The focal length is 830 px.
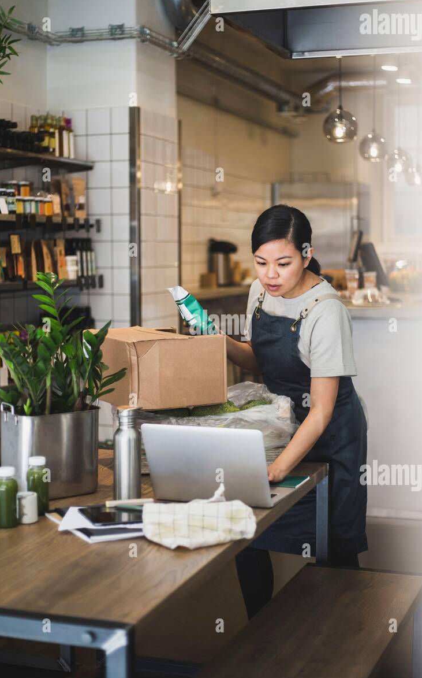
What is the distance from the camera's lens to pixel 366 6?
2.82 meters

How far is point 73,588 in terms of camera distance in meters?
1.47

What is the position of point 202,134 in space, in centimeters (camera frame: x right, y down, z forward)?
(-8, -188, 765)

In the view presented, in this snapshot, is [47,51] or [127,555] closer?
[127,555]

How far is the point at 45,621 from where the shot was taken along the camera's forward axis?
136 cm

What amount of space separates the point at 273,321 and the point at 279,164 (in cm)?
806

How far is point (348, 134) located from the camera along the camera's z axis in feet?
18.9

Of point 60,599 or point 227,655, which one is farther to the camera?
point 227,655

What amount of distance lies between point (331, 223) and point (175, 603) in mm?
8437

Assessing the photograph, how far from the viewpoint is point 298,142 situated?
10757 mm

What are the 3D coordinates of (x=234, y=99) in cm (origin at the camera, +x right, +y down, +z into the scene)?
(24, -245, 850)

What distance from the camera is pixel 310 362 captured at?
2.39 metres

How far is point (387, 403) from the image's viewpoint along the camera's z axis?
15.2 feet

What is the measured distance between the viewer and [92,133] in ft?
17.9

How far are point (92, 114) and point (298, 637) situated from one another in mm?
4173

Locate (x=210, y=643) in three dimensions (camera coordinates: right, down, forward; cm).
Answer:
(0, 114, 309)

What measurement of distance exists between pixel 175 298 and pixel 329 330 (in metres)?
0.45

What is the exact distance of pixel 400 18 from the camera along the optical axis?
2.69 m

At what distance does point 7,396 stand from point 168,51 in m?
4.21

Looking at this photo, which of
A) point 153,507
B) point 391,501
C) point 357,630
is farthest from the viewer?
point 391,501

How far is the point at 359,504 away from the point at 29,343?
1.22 m

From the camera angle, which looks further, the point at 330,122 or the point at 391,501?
the point at 330,122

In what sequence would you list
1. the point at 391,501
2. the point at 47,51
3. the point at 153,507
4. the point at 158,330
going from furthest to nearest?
the point at 47,51 > the point at 391,501 > the point at 158,330 > the point at 153,507
